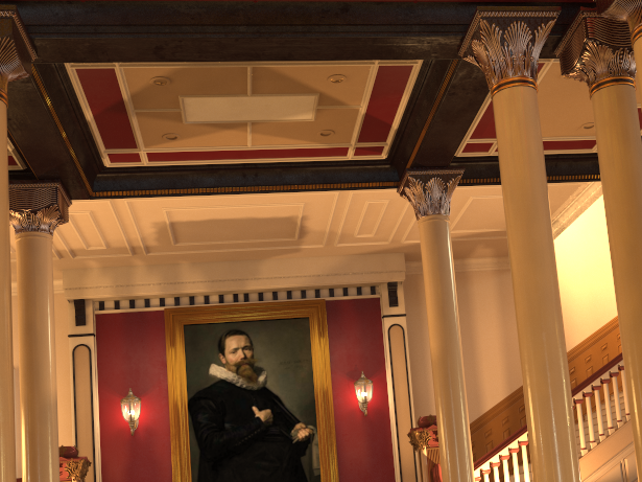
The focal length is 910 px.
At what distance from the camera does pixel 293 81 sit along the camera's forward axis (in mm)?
8776

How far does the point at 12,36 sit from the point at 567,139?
612 cm

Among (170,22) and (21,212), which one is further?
(21,212)

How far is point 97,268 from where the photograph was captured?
1437cm

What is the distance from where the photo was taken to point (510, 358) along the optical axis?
49.5 feet

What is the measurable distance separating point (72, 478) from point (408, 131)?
5323 millimetres

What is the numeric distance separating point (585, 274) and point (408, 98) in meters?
7.65

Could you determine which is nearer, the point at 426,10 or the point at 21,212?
the point at 426,10

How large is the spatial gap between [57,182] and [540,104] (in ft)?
16.5

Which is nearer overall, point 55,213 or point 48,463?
point 48,463

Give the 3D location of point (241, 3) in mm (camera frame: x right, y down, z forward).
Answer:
(-606, -1775, 7374)

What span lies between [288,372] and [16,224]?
5775 millimetres

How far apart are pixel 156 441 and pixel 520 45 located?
9143 mm

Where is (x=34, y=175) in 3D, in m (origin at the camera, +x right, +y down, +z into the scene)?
(-3.05, -0.66, 10.34)

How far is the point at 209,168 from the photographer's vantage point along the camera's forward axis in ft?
34.5

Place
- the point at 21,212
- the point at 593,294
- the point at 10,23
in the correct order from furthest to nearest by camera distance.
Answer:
the point at 593,294, the point at 21,212, the point at 10,23

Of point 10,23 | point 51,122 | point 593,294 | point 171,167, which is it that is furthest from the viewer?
point 593,294

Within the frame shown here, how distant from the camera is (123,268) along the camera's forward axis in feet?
47.3

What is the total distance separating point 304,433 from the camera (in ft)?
46.5

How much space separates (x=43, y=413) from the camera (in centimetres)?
925

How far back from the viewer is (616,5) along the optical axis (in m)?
6.71

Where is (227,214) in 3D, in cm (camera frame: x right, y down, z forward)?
(-124, -32, 1250)

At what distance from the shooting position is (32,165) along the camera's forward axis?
9.46 metres
